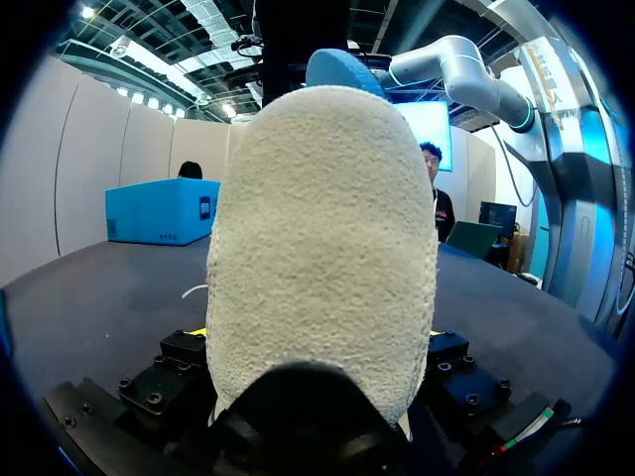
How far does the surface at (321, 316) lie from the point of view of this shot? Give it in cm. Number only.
4.5

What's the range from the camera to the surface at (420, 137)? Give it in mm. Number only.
1519

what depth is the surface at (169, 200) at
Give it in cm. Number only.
34.8

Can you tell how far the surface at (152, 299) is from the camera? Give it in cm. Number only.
16.4

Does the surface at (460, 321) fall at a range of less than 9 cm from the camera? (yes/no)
No.

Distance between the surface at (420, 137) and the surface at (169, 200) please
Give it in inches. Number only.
74.5

